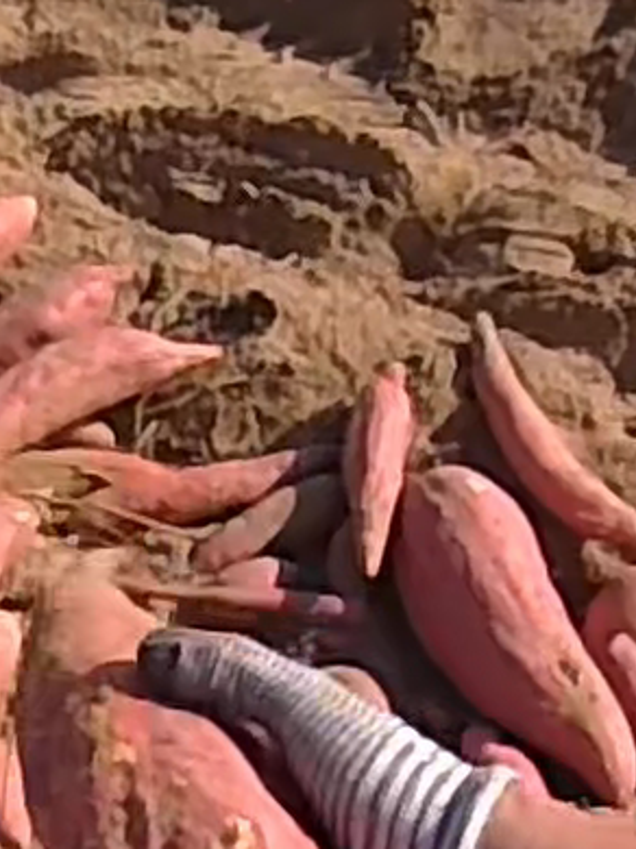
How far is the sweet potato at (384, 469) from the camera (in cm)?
115.0
